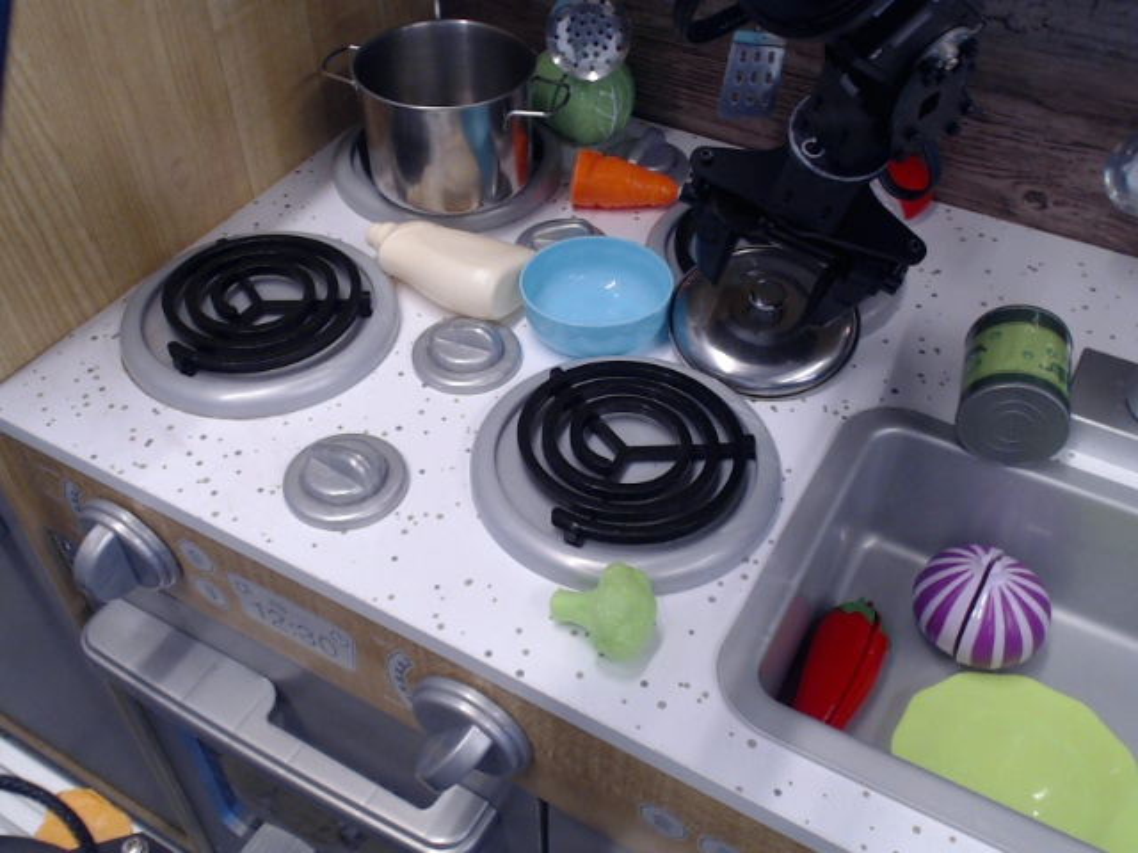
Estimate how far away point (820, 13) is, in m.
0.264
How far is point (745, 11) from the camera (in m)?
0.269
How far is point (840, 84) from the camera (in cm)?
36.2
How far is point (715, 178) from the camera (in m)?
0.435
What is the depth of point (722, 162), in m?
0.437
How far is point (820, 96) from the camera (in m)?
0.375
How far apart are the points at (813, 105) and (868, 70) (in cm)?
6.8
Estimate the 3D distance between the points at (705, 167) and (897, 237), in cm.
8.1
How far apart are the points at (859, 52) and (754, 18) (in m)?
0.042
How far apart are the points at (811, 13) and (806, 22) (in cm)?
0.2
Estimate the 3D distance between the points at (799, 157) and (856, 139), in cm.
2.5
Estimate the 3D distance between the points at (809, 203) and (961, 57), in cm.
9.4
